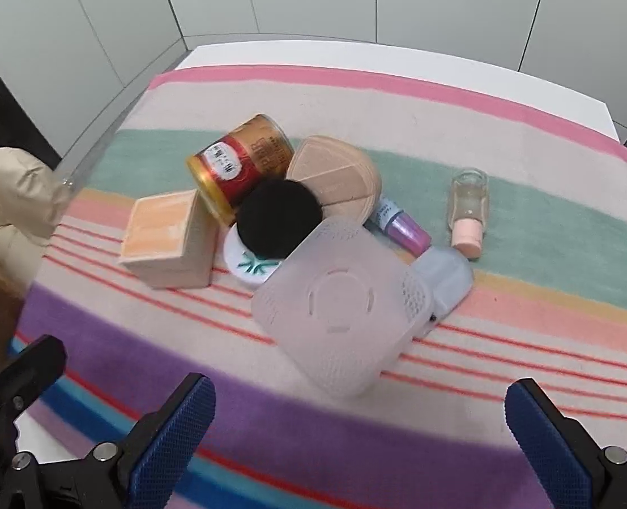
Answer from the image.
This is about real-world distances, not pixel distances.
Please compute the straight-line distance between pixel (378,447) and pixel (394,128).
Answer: 24.6 centimetres.
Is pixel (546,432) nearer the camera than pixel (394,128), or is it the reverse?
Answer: Pixel (546,432).
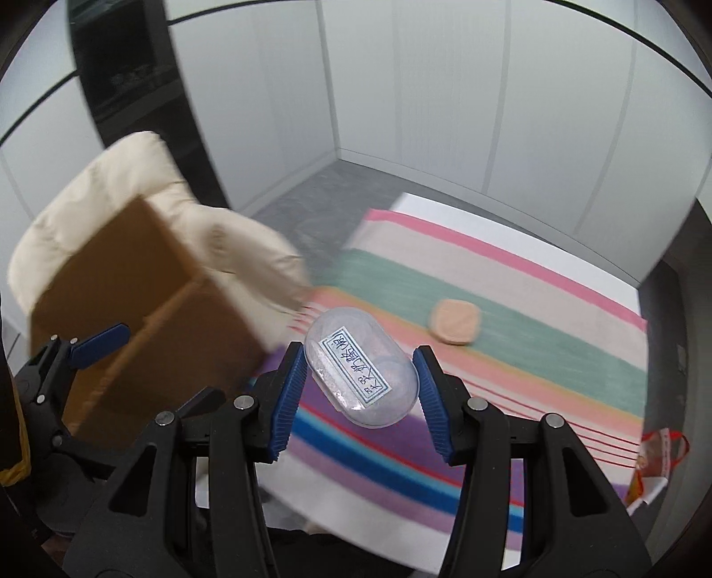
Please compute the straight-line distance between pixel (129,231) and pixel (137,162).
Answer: 22.2 centimetres.
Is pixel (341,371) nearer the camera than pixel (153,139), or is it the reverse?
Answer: Pixel (341,371).
